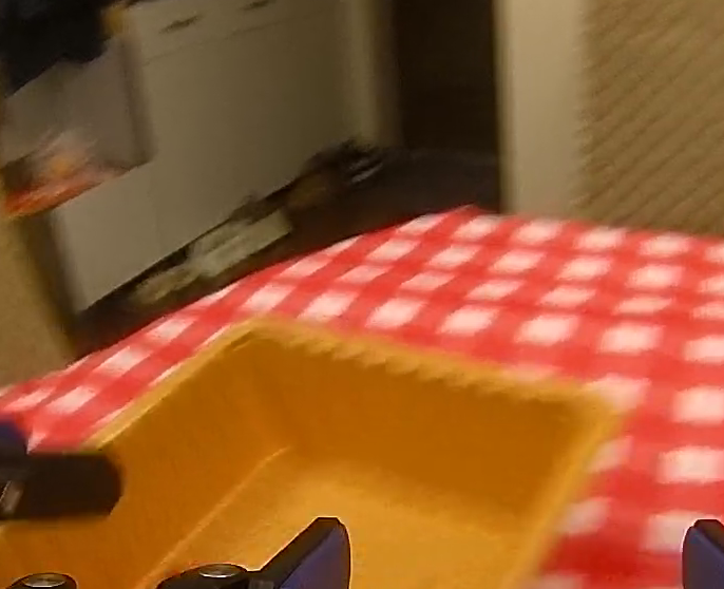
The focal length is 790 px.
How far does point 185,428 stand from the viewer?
1.249ft

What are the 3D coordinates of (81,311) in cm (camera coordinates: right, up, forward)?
(-82.3, -4.1, 220.3)

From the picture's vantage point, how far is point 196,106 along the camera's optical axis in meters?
2.500

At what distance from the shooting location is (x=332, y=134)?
321.1 cm

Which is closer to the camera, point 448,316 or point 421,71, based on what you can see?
point 448,316

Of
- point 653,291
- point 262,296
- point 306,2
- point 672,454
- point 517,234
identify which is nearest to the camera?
point 672,454

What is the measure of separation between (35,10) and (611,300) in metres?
1.981

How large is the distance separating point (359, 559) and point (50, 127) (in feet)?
7.575

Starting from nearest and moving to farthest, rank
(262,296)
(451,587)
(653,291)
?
(451,587) → (653,291) → (262,296)

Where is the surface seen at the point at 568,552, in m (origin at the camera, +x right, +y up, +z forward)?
(0.089, -0.115, 0.329)

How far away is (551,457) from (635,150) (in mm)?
921

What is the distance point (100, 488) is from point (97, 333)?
7.172ft

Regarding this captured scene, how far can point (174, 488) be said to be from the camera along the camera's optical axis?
371mm

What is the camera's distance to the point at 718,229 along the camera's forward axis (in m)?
1.116

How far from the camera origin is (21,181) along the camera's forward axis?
7.437 feet

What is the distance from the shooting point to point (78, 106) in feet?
7.584

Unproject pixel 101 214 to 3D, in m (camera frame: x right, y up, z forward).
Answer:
(-0.770, 0.236, 2.225)

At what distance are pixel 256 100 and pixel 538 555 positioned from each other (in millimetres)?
2672

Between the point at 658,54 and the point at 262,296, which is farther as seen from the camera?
the point at 658,54

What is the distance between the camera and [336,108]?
3.189 meters

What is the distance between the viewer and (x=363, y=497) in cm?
38.2

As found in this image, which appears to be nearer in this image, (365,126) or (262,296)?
(262,296)

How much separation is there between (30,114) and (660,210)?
1.932m
